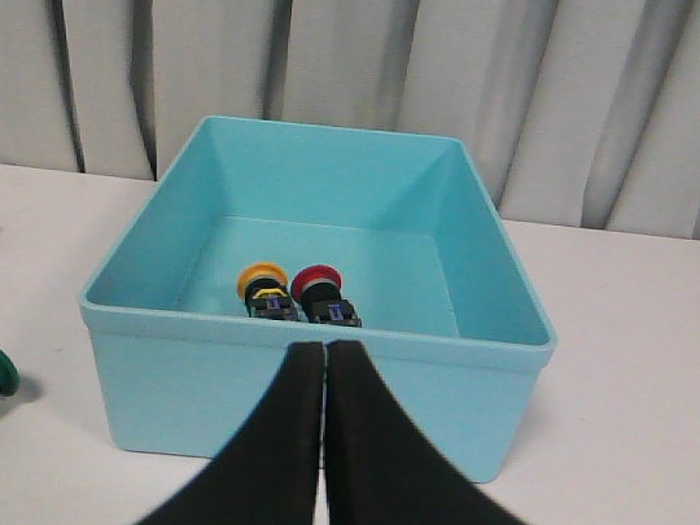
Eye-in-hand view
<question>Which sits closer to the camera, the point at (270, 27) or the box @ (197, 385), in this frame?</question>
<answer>box @ (197, 385)</answer>
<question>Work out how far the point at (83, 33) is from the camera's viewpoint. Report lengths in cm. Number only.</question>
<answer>57.9</answer>
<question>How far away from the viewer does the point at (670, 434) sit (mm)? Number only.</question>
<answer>441</answer>
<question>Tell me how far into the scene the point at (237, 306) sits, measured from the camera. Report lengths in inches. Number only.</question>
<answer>19.8</answer>
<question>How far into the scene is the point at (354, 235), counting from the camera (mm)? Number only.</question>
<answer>614</answer>
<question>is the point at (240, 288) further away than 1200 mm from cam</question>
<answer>nope</answer>
